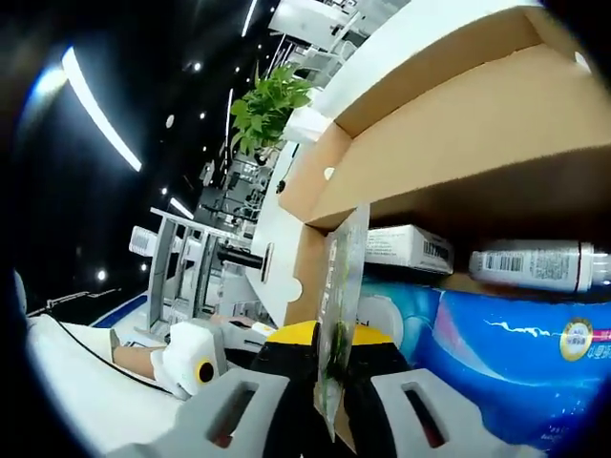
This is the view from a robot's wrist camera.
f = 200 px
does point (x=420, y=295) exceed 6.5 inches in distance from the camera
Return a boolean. False
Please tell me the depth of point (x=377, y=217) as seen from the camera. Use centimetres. Roughly 14.1 centimetres
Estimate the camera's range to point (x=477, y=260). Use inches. Roughly 3.9 inches
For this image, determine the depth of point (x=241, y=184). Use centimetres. Roughly 560.4 centimetres
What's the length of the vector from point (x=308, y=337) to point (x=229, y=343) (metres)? Roughly 0.143 metres
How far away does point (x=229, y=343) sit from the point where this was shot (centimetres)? Roughly 17.5 centimetres
